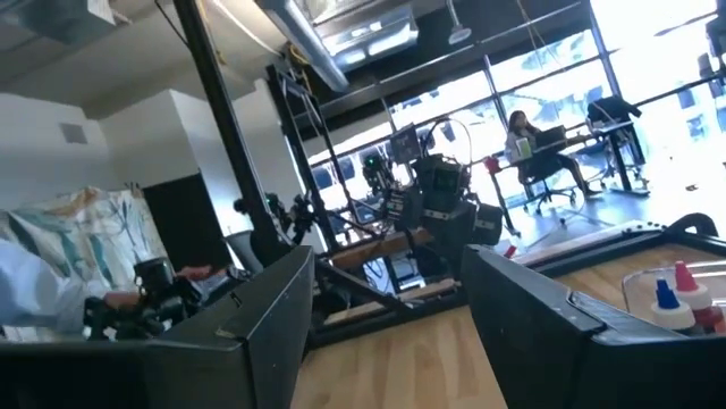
The three-part move needed to put the fingertips on the white cap at 697,297 is 28.3 cm right, 13.4 cm down and 17.7 cm forward.
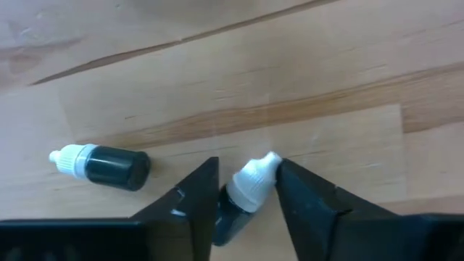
The three-part move needed to put the fingertips on the blue-labelled bottle at 243,193 is 0.5 cm left, 0.3 cm down and 1.4 cm back.
